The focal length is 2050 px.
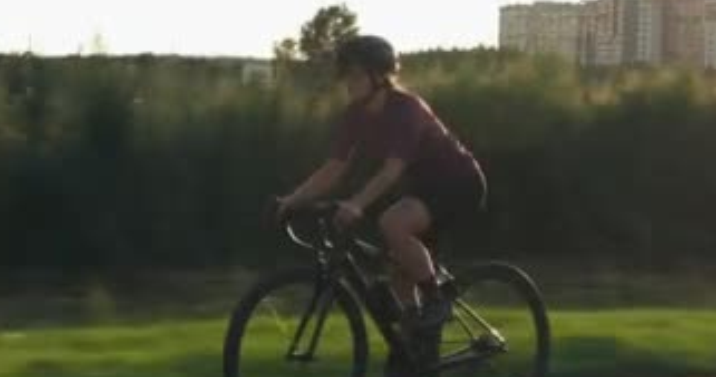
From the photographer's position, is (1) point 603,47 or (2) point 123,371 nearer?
(2) point 123,371

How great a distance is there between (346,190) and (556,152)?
6.46 m

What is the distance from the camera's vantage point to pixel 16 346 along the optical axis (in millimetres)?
12138

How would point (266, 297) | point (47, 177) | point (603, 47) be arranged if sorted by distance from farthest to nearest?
point (603, 47)
point (47, 177)
point (266, 297)

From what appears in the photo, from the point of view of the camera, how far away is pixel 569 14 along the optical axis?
1305 inches

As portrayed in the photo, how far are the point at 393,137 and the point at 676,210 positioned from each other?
19660mm

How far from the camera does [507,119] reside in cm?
2761

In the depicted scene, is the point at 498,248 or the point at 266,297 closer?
the point at 266,297

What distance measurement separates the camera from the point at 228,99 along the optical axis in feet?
85.4

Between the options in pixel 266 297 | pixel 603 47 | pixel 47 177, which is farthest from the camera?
pixel 603 47

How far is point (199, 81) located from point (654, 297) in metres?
7.20

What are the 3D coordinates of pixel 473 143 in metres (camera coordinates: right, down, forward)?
(1.53, -0.59, 27.21)

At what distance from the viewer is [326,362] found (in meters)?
10.0

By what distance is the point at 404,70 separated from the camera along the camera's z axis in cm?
2850

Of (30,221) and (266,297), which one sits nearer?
(266,297)

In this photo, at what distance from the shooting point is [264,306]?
9.58m

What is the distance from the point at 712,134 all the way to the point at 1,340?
59.6 ft

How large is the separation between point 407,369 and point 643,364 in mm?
2558

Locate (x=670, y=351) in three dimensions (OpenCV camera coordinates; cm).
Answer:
(187, 97, 1238)

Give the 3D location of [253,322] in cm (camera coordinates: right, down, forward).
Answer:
(-49, 62, 955)

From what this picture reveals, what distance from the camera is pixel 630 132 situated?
28732mm

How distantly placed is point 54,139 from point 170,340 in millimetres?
12777

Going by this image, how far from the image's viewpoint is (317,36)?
27860 millimetres
